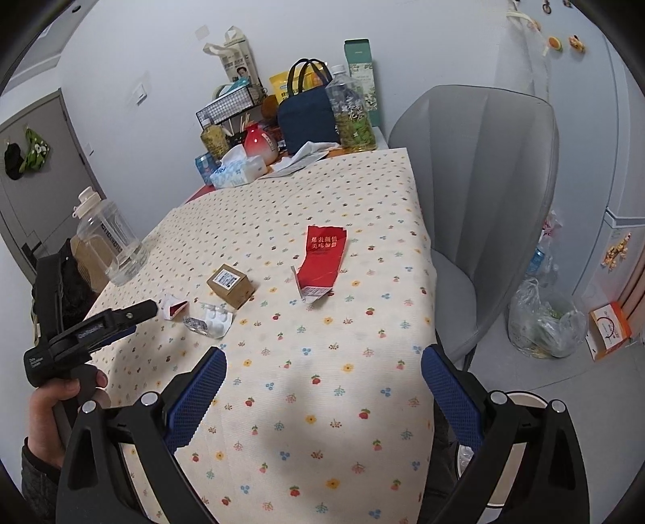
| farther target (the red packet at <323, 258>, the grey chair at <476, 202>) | grey chair |
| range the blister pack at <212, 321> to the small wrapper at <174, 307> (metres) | 0.069 |
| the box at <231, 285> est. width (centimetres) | 3.6 |
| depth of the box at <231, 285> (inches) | 9.7 |
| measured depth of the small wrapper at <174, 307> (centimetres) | 27.2 |
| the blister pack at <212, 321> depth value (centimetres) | 25.2 |
